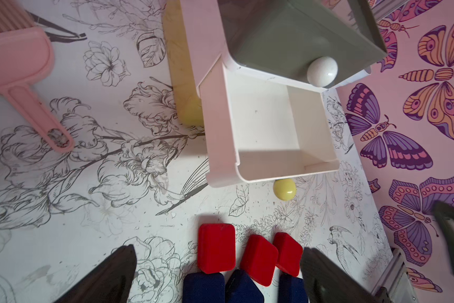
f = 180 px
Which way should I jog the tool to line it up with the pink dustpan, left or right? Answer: left
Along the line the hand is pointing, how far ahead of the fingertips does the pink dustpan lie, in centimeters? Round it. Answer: about 16 cm
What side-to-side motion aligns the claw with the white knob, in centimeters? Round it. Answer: 11 cm right
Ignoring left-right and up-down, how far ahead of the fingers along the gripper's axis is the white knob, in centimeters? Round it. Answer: about 14 cm
